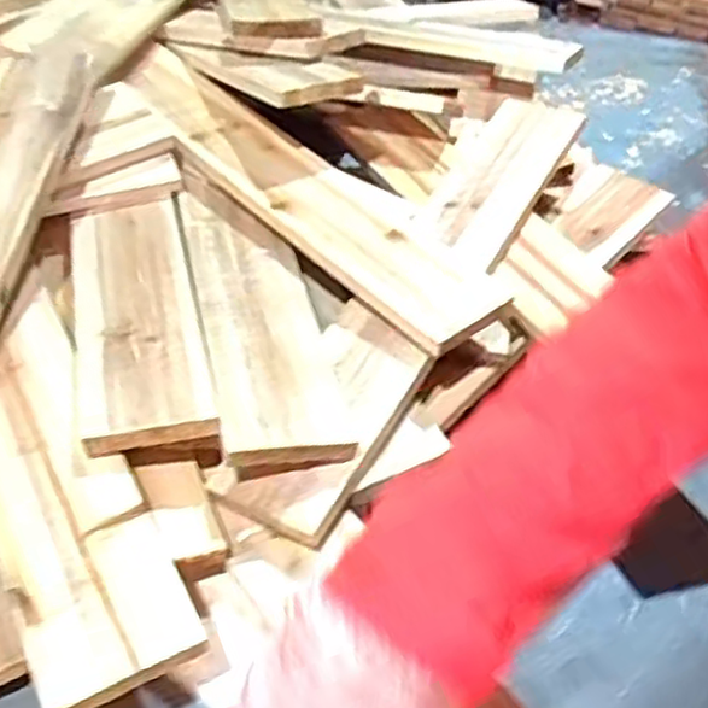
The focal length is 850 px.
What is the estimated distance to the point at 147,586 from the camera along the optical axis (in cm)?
45.4

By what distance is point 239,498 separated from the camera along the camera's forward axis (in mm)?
515

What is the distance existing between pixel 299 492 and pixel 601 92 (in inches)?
29.16

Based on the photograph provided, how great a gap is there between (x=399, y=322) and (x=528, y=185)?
19.1 cm

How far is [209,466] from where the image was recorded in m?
0.542

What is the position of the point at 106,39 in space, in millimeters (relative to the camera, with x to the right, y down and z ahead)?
(-218, -278, 750)

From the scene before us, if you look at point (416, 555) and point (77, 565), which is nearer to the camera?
point (416, 555)

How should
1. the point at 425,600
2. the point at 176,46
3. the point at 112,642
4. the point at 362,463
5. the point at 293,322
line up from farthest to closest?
the point at 176,46, the point at 293,322, the point at 362,463, the point at 112,642, the point at 425,600

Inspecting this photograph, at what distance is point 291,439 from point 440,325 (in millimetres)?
153

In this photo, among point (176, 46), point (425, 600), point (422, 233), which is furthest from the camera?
point (176, 46)

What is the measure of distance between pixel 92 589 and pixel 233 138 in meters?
0.411

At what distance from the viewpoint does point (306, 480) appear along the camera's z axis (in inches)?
20.24

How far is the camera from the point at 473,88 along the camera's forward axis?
34.98 inches

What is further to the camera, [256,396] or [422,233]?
[422,233]

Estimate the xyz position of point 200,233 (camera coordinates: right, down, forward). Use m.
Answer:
(-0.119, -0.094, 0.662)

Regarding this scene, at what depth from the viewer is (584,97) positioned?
3.367 feet

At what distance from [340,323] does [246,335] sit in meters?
0.072

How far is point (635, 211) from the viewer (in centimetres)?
75.7

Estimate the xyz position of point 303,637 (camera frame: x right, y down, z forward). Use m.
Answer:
(-0.018, 0.102, 0.308)

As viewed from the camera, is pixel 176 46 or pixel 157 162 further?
pixel 176 46

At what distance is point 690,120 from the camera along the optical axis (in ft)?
3.201

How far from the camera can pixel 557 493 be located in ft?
1.058

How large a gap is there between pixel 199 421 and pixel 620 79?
0.793 m
